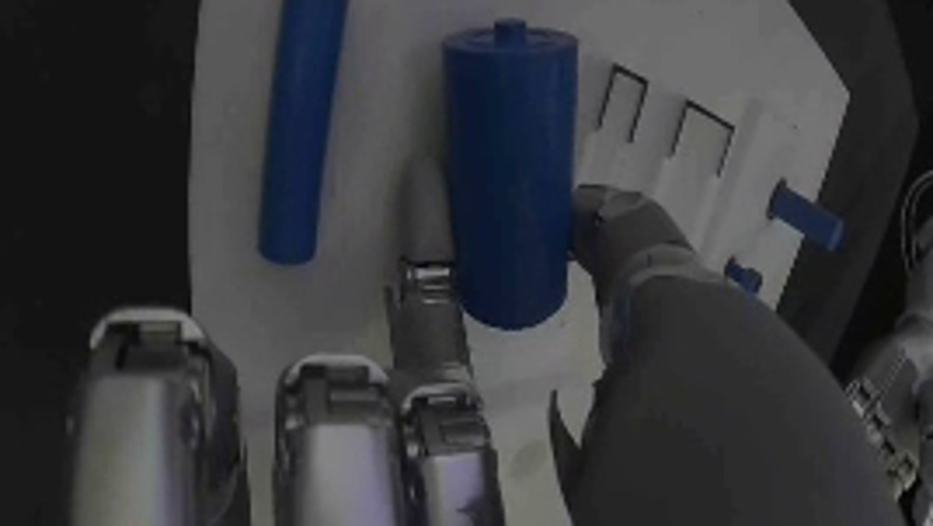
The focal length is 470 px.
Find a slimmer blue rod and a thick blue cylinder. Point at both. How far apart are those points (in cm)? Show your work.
Slimmer blue rod: pixel (304, 116), depth ≈ 9.2 cm
Thick blue cylinder: pixel (513, 161), depth ≈ 10.9 cm
Difference in the image plane ≈ 4.6 cm
Depth difference = 10.9 − 9.2 = 1.7 cm
Distance = √(difference in the image plane² + depth difference²) = √(4.6² + 1.7²) = 4.9 cm
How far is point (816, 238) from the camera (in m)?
0.231
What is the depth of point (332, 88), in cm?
9.5
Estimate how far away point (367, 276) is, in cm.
13.6
